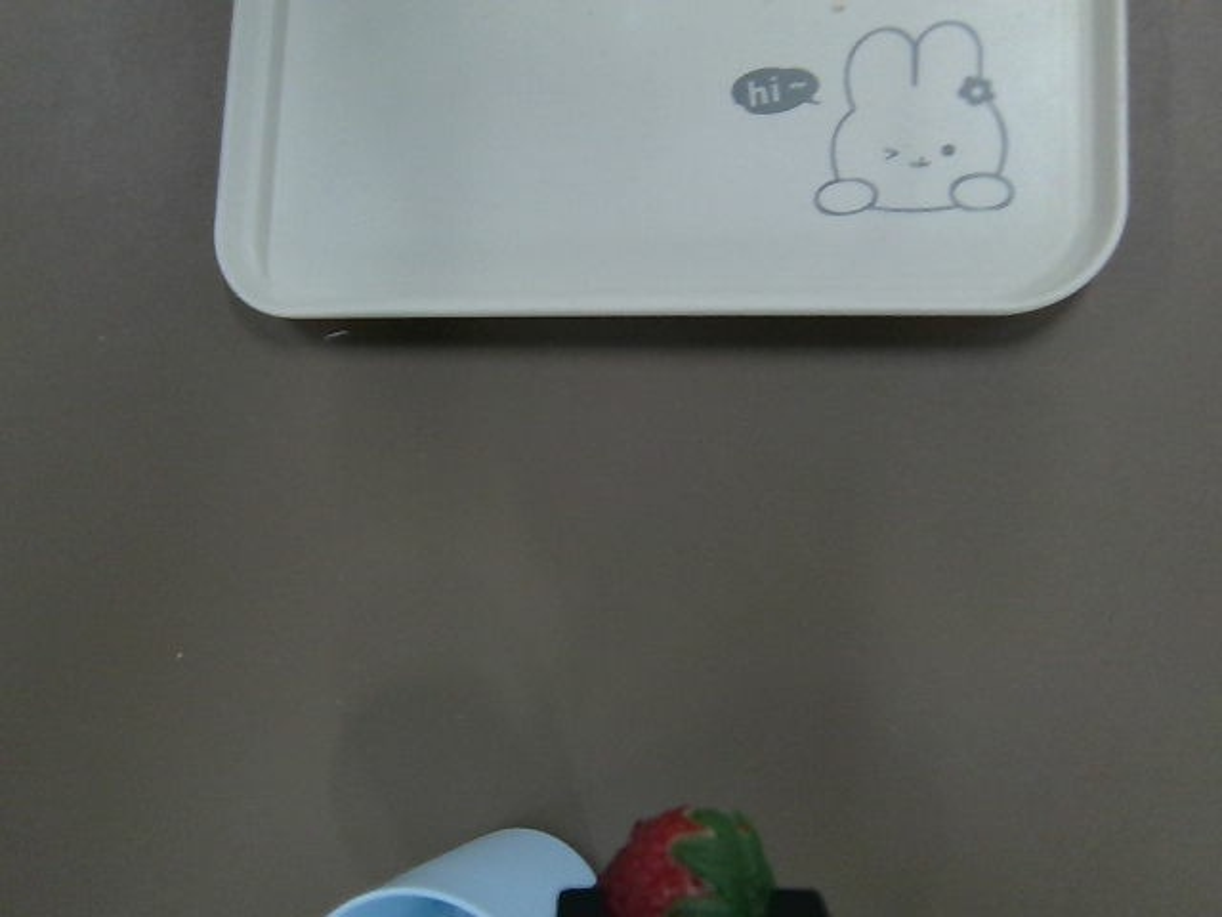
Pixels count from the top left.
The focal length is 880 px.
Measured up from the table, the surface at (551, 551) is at 0 millimetres.
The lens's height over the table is 291 millimetres.
